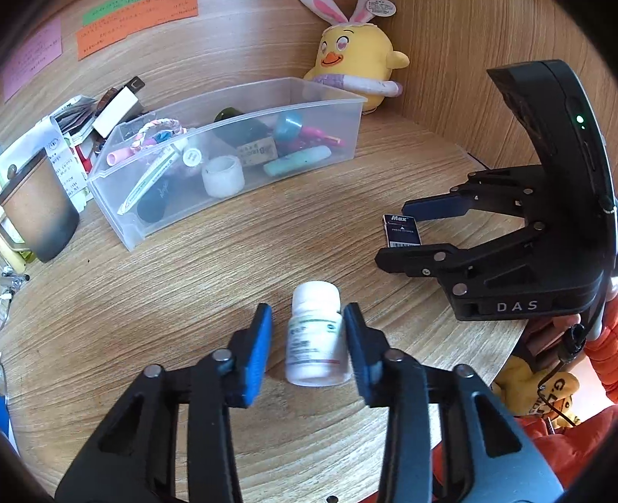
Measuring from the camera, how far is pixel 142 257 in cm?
16.1

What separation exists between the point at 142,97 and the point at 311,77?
1.005 feet

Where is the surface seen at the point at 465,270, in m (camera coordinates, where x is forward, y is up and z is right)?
(0.101, -0.010, 0.078)

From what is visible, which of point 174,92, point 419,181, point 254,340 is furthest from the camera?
point 174,92

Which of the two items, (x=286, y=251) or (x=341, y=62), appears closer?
(x=286, y=251)

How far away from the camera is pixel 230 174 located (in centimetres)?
18.5

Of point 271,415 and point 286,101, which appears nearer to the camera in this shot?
point 271,415

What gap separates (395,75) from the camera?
13.06 inches

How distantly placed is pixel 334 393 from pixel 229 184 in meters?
0.176

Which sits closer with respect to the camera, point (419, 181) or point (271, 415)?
point (271, 415)

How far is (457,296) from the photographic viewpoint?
87 mm

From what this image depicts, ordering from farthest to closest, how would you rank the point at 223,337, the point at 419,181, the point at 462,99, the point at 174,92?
the point at 174,92, the point at 462,99, the point at 419,181, the point at 223,337

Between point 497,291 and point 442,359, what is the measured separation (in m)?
0.060

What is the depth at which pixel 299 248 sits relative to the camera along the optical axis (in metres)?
0.168

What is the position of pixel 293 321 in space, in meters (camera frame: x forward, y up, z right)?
(0.108, -0.033, -0.007)

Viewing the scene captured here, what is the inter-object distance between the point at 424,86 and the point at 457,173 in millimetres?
188

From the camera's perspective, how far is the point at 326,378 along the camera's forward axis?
0.091m

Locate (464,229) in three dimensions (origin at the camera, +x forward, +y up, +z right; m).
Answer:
(0.183, 0.020, 0.141)

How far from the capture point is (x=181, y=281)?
0.149 meters

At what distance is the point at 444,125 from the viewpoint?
1.017 ft

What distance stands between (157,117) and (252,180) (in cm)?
17.5

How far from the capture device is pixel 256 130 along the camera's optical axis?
0.546ft

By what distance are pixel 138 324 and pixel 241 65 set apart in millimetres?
413
